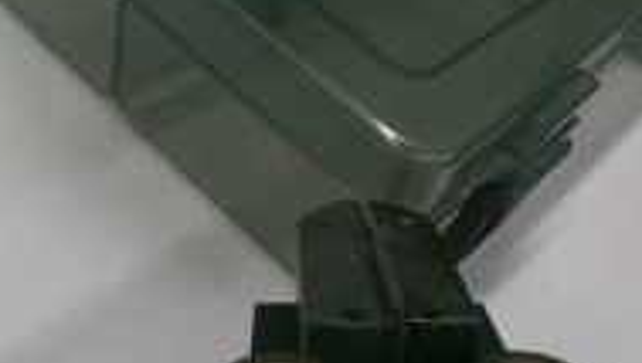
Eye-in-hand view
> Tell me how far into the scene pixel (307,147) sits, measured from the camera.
approx. 11.8 cm
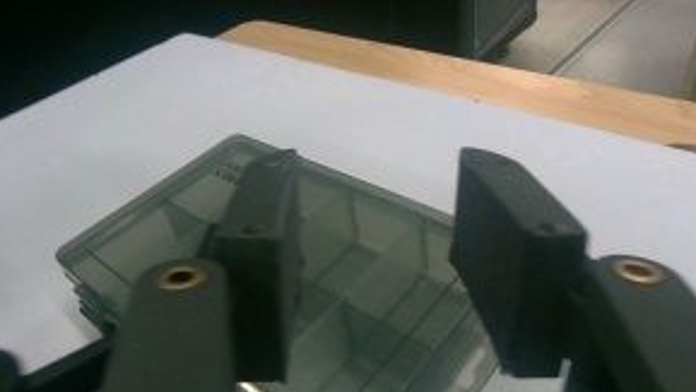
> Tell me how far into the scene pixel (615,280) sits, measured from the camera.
approx. 7.0 cm
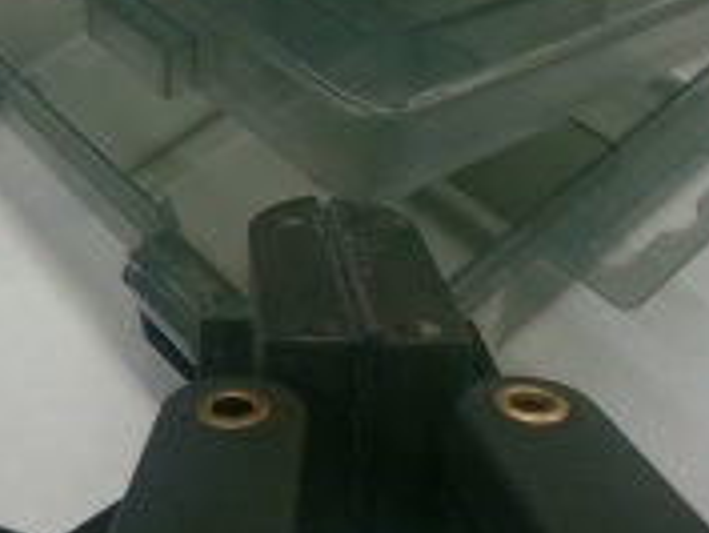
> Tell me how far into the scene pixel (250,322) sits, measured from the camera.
approx. 8.8 cm
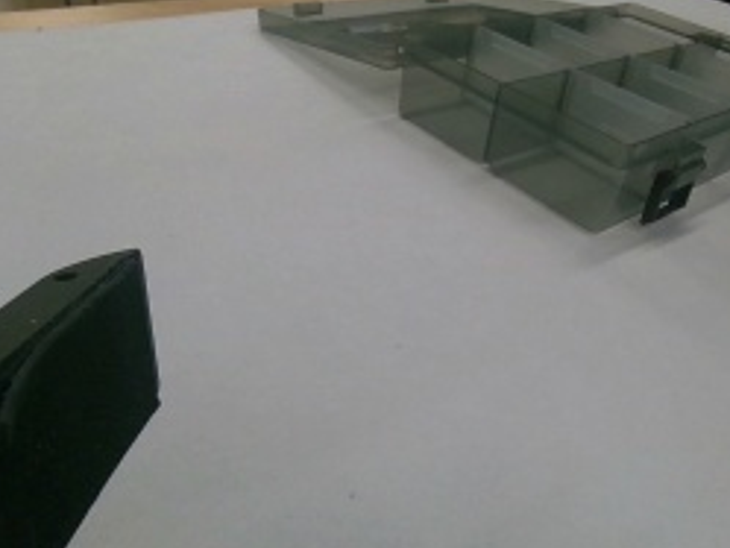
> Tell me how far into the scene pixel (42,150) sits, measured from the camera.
approx. 26.5 cm
